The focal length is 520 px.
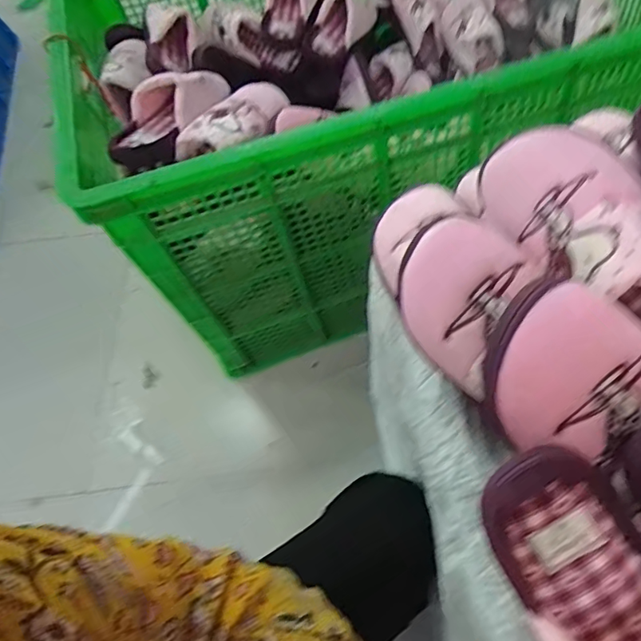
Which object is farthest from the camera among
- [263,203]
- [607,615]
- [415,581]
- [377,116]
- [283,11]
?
[283,11]

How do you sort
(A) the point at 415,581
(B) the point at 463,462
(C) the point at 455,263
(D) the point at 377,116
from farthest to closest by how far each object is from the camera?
(D) the point at 377,116
(A) the point at 415,581
(B) the point at 463,462
(C) the point at 455,263

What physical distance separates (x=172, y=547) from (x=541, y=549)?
0.693 feet

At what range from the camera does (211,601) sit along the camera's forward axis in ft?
1.063

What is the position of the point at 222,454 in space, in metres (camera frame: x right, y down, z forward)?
(-0.166, 0.237, 0.981)

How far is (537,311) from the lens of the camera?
274mm

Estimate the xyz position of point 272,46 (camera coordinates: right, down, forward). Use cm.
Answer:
(-7.9, -49.0, 91.2)

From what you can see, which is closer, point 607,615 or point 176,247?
point 607,615

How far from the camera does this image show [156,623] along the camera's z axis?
0.295 metres

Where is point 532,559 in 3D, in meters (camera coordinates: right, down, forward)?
(0.116, 0.129, 0.272)

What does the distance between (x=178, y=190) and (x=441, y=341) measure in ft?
1.327

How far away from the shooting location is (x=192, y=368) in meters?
1.054

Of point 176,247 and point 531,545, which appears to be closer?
point 531,545

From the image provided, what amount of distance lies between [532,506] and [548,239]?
17.8 centimetres

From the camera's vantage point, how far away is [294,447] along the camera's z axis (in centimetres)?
97.0

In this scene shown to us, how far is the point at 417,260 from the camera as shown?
35.5 centimetres

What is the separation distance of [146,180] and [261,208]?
0.495 feet

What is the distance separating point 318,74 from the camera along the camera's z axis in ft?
3.154

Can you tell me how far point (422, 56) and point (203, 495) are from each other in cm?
93.3

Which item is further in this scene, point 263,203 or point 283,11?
point 283,11

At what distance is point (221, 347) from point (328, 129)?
480 mm

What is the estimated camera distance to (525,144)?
0.354 metres

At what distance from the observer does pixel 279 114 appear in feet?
2.202
